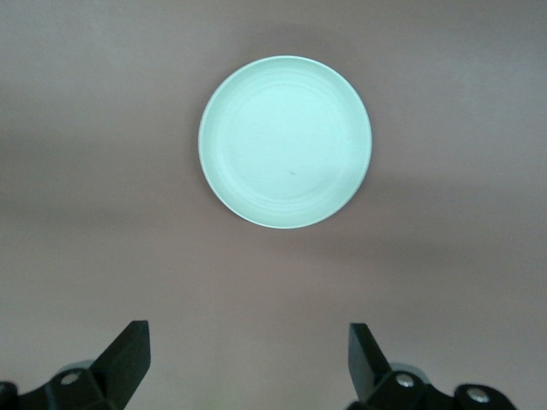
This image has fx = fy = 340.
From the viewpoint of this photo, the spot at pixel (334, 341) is 56 centimeters away.
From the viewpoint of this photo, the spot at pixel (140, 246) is 51 centimeters away.
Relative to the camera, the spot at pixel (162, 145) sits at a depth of 47 centimeters.
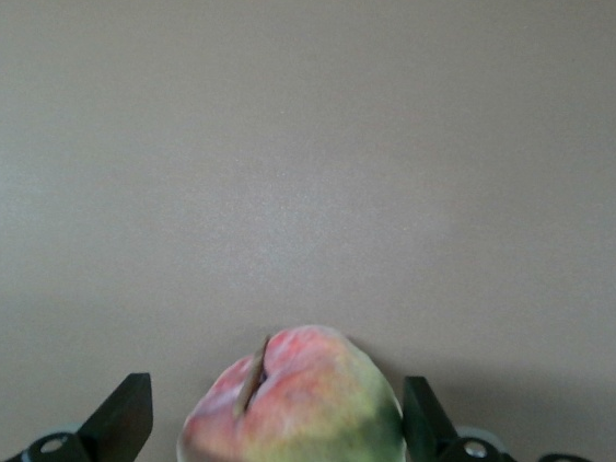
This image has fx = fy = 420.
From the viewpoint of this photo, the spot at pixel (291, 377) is 14 centimeters away.
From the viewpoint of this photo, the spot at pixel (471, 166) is 19 centimeters away.
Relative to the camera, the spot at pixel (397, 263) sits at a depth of 19 centimeters.
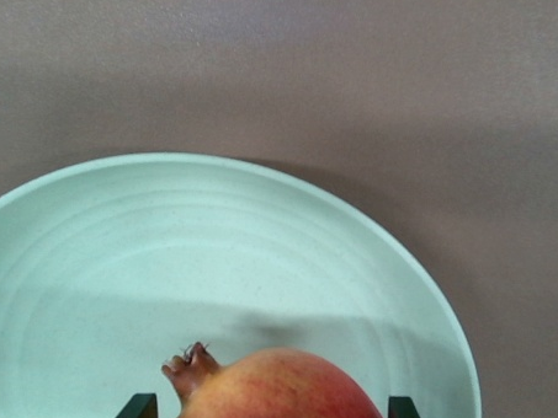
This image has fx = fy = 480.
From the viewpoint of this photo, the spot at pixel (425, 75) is 17 centimeters away.
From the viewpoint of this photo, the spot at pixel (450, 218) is 18 centimeters away.
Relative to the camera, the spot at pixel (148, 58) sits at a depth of 18 centimeters.
